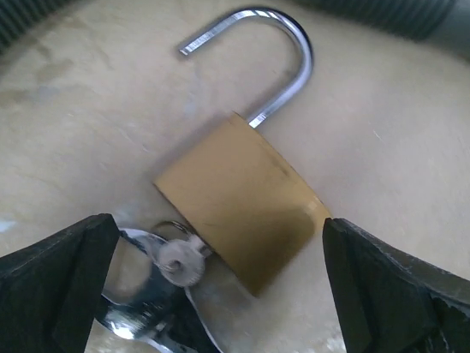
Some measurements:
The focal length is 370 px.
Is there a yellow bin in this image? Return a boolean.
False
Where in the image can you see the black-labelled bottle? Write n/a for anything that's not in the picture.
n/a
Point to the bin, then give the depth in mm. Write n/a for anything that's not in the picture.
n/a
